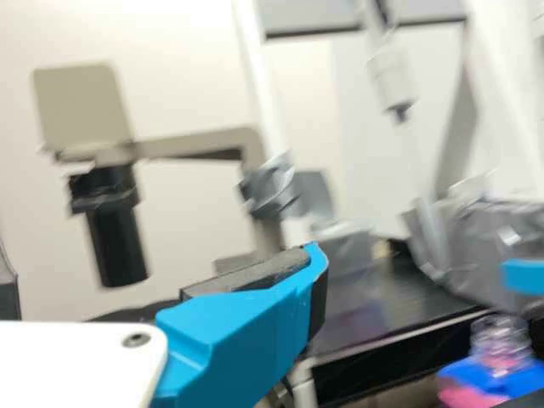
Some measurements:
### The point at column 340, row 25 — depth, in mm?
409 millimetres

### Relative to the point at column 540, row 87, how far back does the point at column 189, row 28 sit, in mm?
704 millimetres

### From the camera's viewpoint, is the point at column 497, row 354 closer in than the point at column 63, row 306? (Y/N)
Y

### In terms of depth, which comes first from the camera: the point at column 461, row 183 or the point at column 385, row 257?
the point at column 461, row 183

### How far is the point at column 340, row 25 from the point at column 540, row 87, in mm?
234 millimetres

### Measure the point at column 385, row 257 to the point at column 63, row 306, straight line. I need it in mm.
937 millimetres

